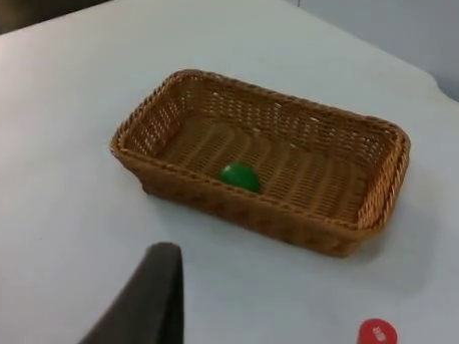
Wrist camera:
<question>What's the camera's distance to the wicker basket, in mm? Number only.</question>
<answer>707</answer>
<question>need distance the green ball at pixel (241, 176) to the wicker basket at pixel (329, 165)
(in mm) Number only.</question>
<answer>127</answer>
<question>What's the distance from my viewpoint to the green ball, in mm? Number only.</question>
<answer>636</answer>
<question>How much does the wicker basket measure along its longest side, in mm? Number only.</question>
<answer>294</answer>
